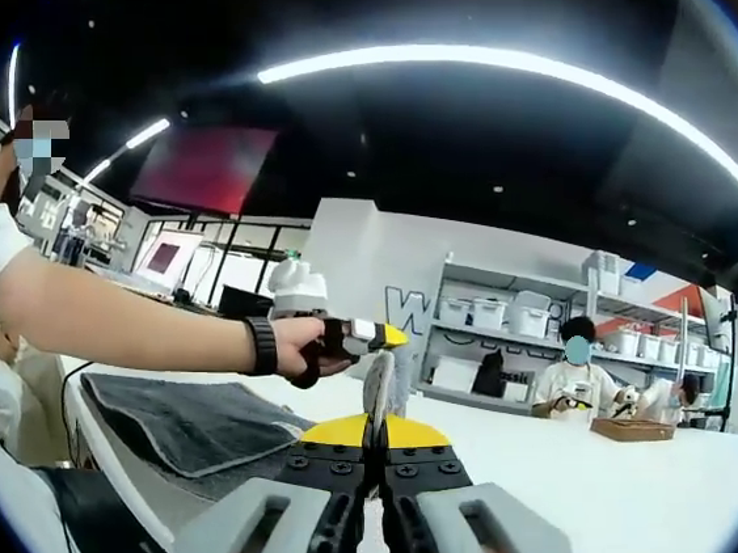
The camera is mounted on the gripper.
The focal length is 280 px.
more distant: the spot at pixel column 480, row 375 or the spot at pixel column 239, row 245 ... The spot at pixel column 239, row 245
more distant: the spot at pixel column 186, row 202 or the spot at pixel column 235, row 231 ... The spot at pixel column 235, row 231
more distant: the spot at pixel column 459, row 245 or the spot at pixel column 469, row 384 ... The spot at pixel column 459, row 245
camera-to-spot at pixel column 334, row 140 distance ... 2.7 m
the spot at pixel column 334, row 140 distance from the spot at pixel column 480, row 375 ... 2.8 m
